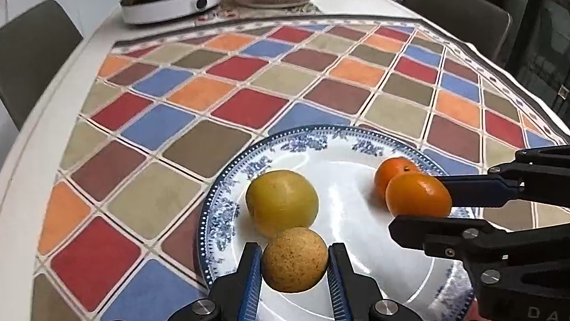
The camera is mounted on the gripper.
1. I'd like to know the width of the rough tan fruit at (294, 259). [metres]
About 0.024 m
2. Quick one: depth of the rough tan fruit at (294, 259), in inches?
About 4.0 in
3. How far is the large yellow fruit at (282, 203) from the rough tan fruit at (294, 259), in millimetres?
About 86 mm
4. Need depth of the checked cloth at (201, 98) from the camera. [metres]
About 0.340 m
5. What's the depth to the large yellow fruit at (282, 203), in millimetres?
About 187 mm
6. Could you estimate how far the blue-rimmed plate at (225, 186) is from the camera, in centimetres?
About 23.2 cm
